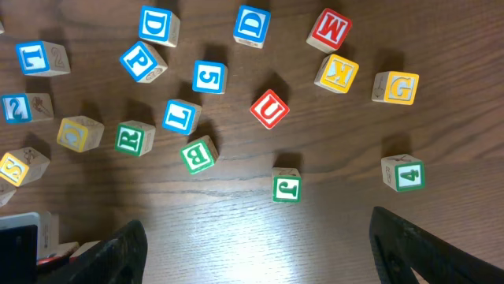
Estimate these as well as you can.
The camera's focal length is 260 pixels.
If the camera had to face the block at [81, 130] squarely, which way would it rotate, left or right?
left
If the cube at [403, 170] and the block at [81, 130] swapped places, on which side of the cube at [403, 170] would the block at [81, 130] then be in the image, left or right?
right
